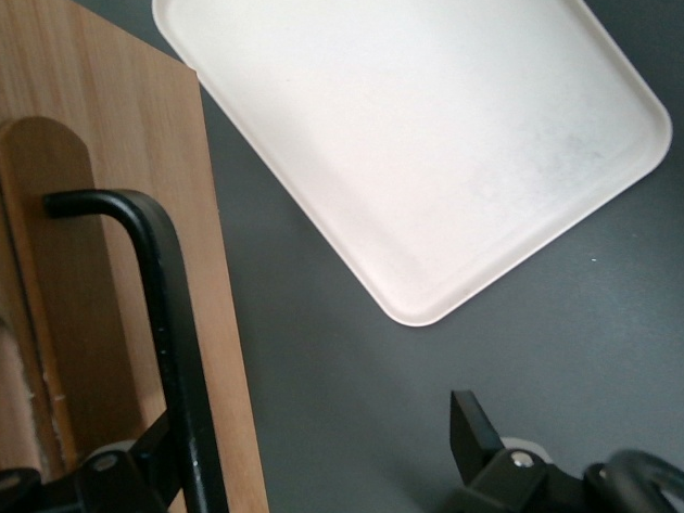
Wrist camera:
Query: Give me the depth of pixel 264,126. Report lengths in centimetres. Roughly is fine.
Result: Close to 37 cm.
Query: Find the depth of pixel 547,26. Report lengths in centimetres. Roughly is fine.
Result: Close to 32 cm.
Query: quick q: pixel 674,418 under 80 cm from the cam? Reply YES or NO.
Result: YES
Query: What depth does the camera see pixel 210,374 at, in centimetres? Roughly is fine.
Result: It's roughly 19 cm from the lens.
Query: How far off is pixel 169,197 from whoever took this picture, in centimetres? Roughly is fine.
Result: 19 cm from the camera.
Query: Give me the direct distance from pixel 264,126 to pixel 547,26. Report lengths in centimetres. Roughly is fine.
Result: I get 25 cm.
